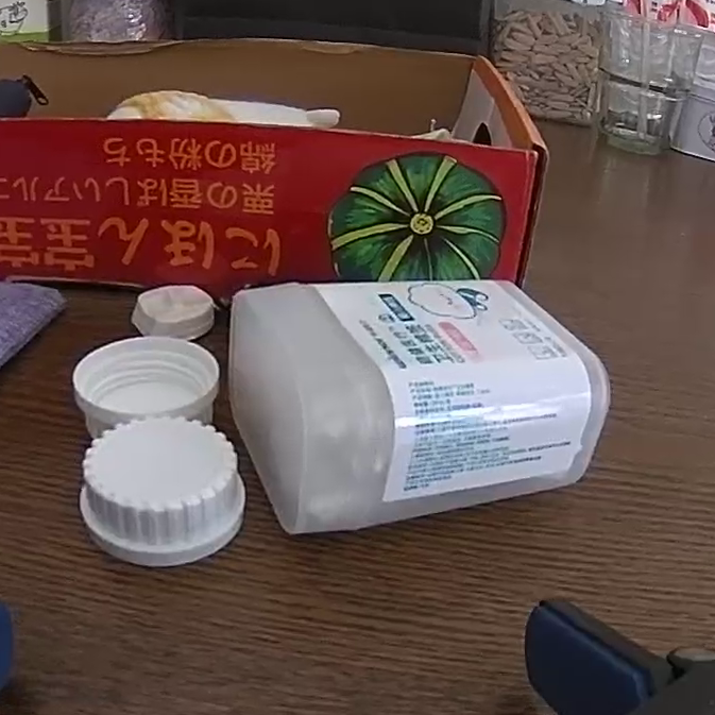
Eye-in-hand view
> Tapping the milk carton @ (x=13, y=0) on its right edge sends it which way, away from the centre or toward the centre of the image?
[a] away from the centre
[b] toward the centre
[a] away from the centre
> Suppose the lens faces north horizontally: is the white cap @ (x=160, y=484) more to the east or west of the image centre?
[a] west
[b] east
[a] west
